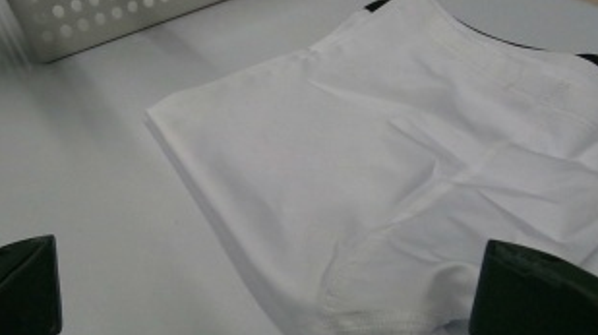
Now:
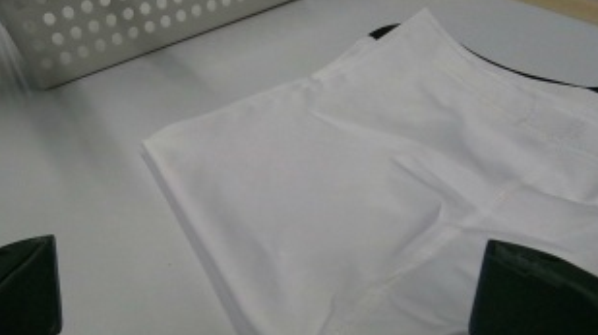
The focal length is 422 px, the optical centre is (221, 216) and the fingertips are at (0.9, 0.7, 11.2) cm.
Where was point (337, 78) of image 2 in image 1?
[334, 49]
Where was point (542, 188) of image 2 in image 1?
[529, 147]
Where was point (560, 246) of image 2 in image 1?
[544, 198]
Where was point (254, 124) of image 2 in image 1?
[254, 93]
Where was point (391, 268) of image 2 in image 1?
[390, 217]
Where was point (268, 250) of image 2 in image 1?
[272, 206]
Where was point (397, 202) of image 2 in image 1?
[394, 161]
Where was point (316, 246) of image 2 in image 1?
[318, 201]
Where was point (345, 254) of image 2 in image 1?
[345, 207]
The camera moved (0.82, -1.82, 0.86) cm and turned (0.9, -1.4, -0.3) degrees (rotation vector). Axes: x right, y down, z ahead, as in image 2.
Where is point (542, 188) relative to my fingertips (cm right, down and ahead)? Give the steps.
Match in image 1: (529, 147)
Lens distortion: small
Without the rotation = (529, 147) rotated by (-0.9, 1.4, 0.3) degrees = (545, 154)
Disparity in y = 154 - 188 = -34 px
Pixels from centre = 154 - 216 = -62 px
Depth = (focal length * move down - pixels from centre * move ahead) / disparity = (422 * (-1.82) - (-62) * 0.86) / (-34) = (-768.04 - (-53.32)) / (-34) = -714.72 / (-34) = 21.0 cm
Right of the camera = (x - centre x) * depth / focal length = (542 - 221) * 21.0 / 422 = 16.0 cm
Down from the camera = (y - centre y) * depth / focal length = (188 - 216) * 21.0 / 422 = -1.4 cm
From the fingertips = (right, down, depth) - fingertips = (16.0, -1.4, 21.0) - (0.9, 0.7, 11.2) = (15.1, -2.1, 9.8) cm
Between the fingers? no
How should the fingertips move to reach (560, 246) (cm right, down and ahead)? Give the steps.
Match in image 1: (544, 198)
Lens distortion: small
Without the rotation = (544, 198) rotated by (-0.9, 1.4, 0.3) degrees = (561, 206)
Disparity in y = 206 - 246 = -40 px
Pixels from centre = 206 - 216 = -10 px
Depth = (focal length * move down - pixels from centre * move ahead) / disparity = (422 * (-1.82) - (-10) * 0.86) / (-40) = (-768.04 - (-8.6)) / (-40) = -759.44 / (-40) = 19.0 cm
Right of the camera = (x - centre x) * depth / focal length = (560 - 221) * 19.0 / 422 = 15.3 cm
Down from the camera = (y - centre y) * depth / focal length = (246 - 216) * 19.0 / 422 = 1.4 cm
From the fingertips = (right, down, depth) - fingertips = (15.3, 1.4, 19.0) - (0.9, 0.7, 11.2) = (14.4, 0.7, 7.8) cm
Between the fingers? no
